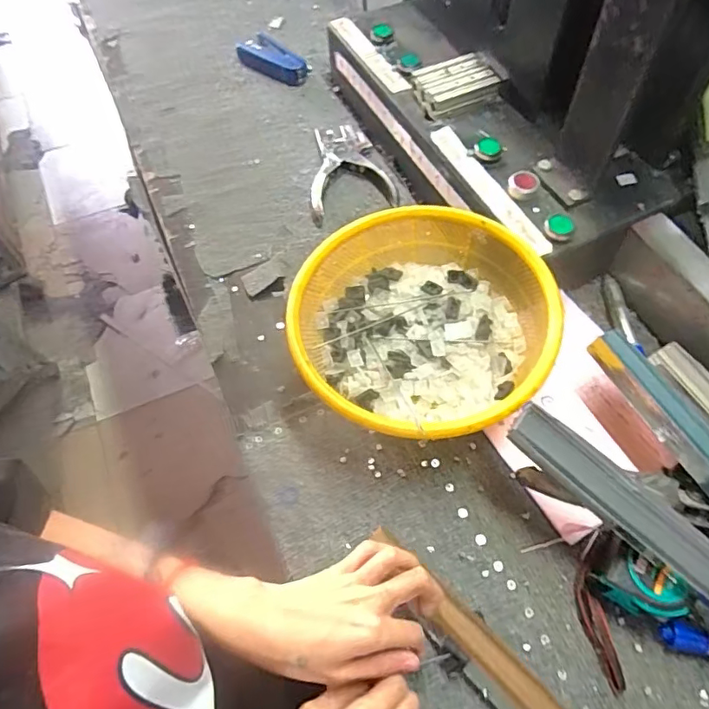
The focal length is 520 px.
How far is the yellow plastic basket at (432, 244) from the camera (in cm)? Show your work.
Endpoints: (284, 321), (564, 321)
Physical span ≈ 25.9 cm
Span in the image = 564 - 284 = 280 px
Distance = focal length · physical span / span in the image = 520 · 25.9 / 280 = 48.1 cm
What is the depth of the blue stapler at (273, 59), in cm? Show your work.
Endpoints: (238, 43), (307, 78)
Physical span ≈ 11.0 cm
Span in the image = √((307 - 238)² + (78 - 43)²) = 77 px
Distance = focal length · physical span / span in the image = 520 · 11.0 / 77 = 74.3 cm
